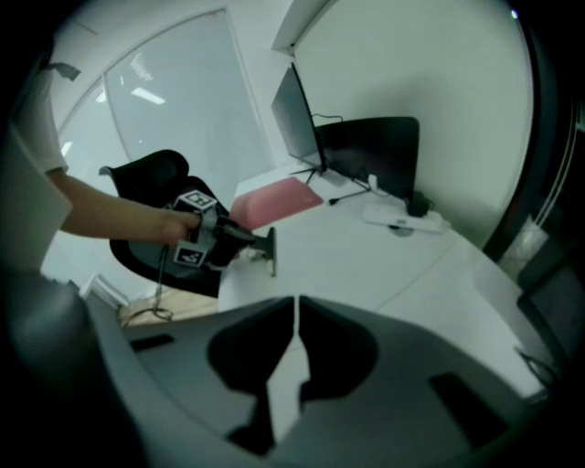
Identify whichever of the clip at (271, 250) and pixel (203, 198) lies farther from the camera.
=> clip at (271, 250)
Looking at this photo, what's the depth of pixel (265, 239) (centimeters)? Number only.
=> 37.0
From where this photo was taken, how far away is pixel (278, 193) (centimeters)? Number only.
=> 66.3
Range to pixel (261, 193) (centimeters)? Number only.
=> 72.9
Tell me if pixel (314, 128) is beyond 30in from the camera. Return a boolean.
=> false
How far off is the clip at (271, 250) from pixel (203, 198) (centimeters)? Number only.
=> 20.2
